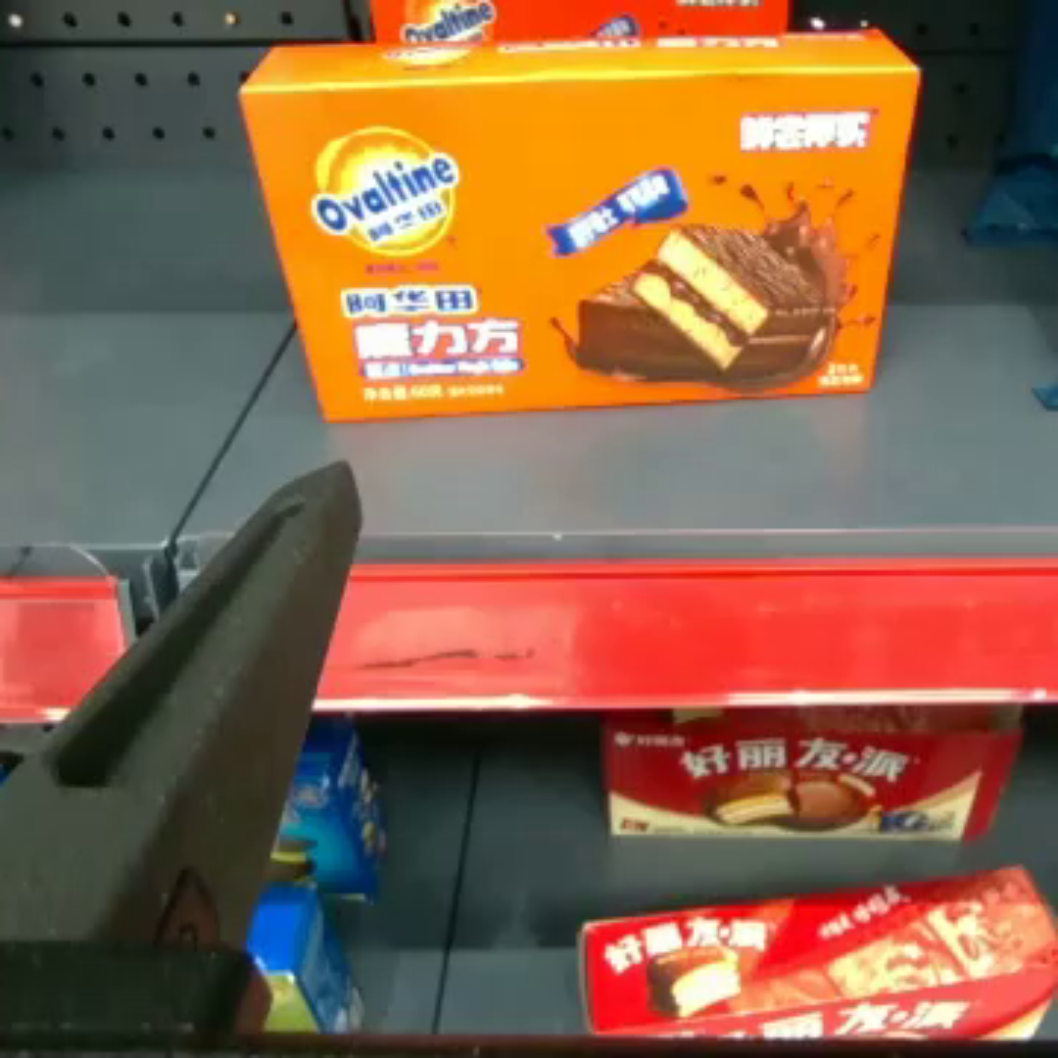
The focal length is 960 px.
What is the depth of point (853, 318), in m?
0.30
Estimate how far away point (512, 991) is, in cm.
58.9
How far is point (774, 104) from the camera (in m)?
0.26
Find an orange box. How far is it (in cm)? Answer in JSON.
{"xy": [589, 216], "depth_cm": 27.3}
